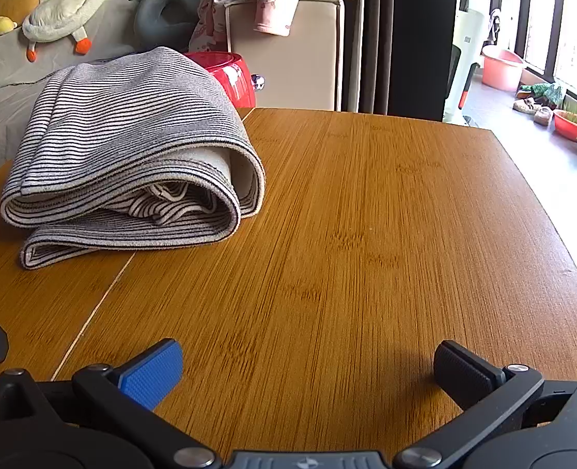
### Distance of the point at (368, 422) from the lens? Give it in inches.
5.1 inches.

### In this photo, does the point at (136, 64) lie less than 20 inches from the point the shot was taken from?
Yes.

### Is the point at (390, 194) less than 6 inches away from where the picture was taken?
No.

